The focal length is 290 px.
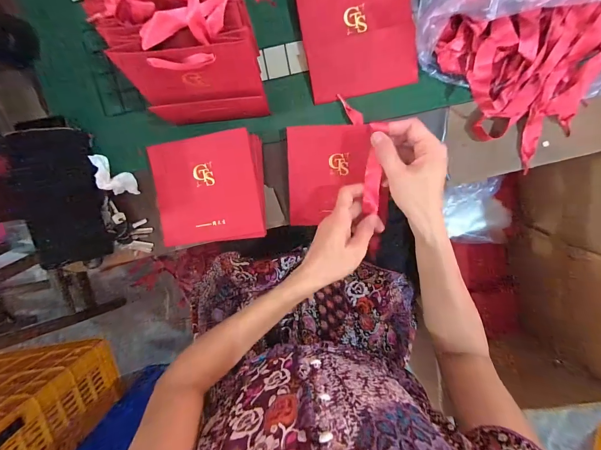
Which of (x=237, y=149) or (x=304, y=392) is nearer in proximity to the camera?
(x=304, y=392)

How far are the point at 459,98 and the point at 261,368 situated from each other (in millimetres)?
438

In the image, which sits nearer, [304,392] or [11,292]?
[304,392]

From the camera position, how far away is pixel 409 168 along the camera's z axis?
1.041ft

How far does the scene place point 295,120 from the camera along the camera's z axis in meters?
0.402

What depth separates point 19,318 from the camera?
0.903m

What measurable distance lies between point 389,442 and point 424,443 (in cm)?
3.3

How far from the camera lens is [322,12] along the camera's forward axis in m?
0.363

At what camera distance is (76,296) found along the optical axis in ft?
2.753

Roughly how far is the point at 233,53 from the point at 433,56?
0.249 meters

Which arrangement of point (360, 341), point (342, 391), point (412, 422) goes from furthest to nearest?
point (360, 341) > point (342, 391) > point (412, 422)

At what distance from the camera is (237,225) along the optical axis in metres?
0.389

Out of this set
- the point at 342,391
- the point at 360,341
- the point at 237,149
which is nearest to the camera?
the point at 342,391

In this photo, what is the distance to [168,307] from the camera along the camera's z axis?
3.284 feet

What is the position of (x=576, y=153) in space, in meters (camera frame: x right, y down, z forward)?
(0.425, -0.110, 0.441)

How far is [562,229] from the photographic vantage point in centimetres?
64.8

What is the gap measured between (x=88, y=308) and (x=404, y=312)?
36.25 inches

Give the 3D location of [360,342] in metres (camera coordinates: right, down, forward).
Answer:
(0.094, 0.182, 0.445)

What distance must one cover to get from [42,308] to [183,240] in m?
0.947

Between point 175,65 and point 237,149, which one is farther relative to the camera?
point 237,149

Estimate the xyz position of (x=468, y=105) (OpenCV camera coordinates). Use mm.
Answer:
(227, -161, 387)

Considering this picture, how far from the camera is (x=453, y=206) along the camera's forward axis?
28.56 inches

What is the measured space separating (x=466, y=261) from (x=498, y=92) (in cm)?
61.4
